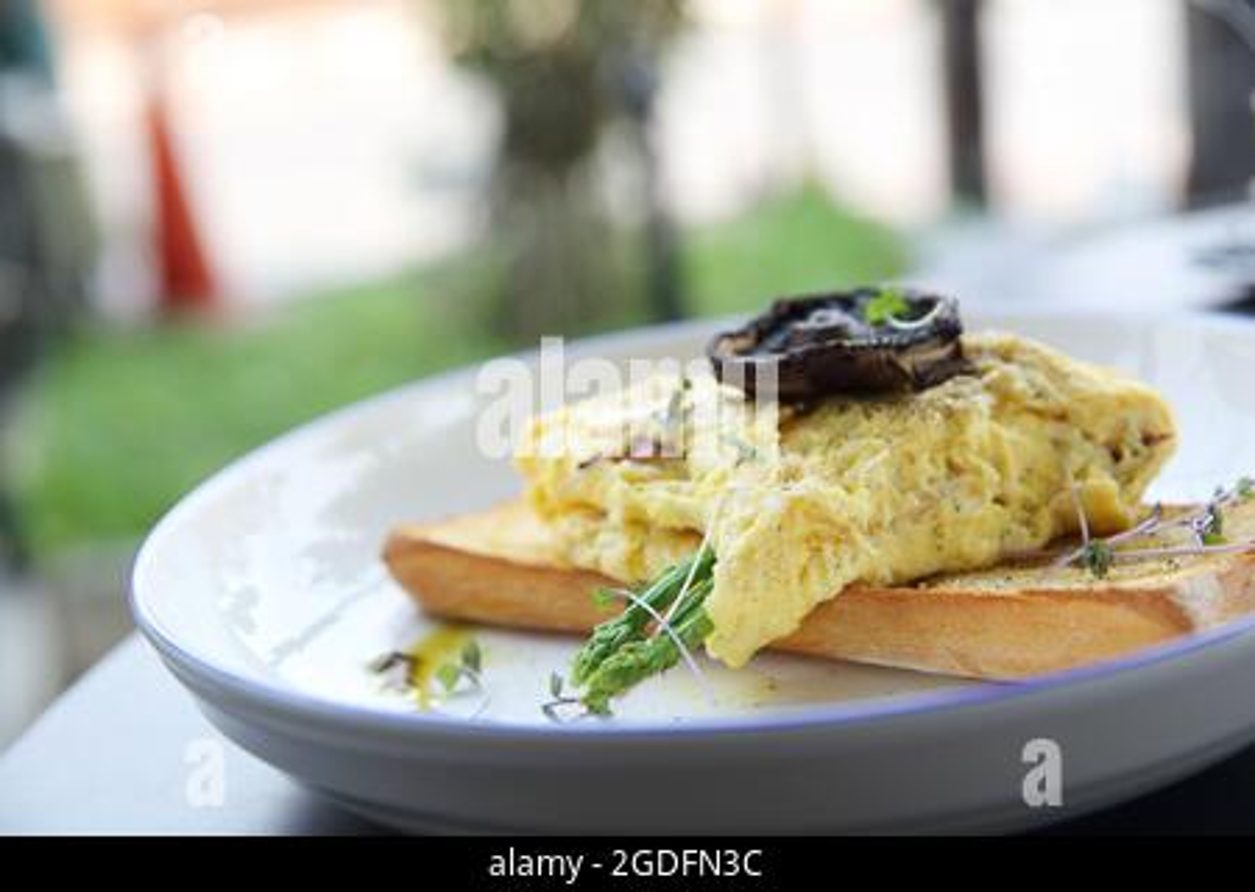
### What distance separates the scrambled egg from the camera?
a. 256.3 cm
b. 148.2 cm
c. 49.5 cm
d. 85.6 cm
c

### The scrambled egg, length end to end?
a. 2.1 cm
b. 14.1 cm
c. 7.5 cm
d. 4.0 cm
b

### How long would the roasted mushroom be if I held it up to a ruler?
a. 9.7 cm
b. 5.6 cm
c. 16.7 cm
b

